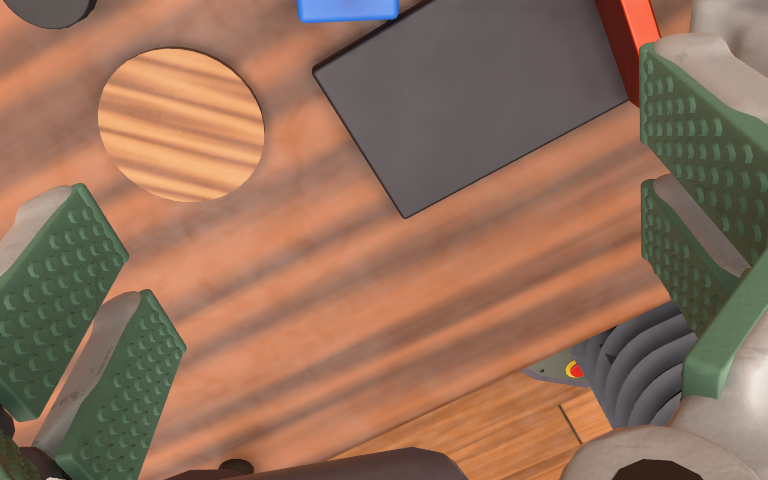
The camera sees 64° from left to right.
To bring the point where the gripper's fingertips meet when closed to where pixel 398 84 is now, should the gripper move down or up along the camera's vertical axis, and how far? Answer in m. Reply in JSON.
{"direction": "up", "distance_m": 0.090}

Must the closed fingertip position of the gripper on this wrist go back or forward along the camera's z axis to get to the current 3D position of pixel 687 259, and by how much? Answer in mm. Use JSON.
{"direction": "back", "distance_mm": 21}

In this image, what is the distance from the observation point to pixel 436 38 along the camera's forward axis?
366 millimetres

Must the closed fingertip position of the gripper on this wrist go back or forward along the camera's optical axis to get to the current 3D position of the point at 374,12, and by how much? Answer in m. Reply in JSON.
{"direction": "forward", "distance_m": 0.197}

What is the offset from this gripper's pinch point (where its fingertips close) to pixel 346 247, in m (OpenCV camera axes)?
(-0.026, 0.010, 0.311)

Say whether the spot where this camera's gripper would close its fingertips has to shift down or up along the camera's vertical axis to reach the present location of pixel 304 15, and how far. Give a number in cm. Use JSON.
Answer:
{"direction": "up", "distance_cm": 11.5}

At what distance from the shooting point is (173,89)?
373 millimetres

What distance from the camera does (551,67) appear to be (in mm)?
381

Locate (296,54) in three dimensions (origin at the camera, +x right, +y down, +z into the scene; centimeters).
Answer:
(-5.3, -11.2, 37.5)

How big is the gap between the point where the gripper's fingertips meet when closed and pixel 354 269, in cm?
32.3

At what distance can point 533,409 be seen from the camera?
163.8 cm

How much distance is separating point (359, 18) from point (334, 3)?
1.5 cm

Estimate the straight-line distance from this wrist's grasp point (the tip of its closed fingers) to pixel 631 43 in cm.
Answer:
26.5

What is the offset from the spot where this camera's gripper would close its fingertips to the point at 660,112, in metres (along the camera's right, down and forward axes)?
(0.051, -0.018, -0.025)

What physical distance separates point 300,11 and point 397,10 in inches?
2.05

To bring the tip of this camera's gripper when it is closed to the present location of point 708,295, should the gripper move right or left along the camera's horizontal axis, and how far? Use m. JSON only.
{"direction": "right", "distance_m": 0.059}

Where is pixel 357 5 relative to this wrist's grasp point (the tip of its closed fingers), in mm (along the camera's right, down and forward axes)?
(-13, -121, 195)

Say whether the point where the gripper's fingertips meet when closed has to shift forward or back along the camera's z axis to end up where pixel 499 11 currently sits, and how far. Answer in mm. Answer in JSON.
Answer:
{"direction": "forward", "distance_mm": 226}

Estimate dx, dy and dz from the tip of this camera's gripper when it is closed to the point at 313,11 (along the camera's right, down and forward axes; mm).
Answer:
(-36, -117, 194)
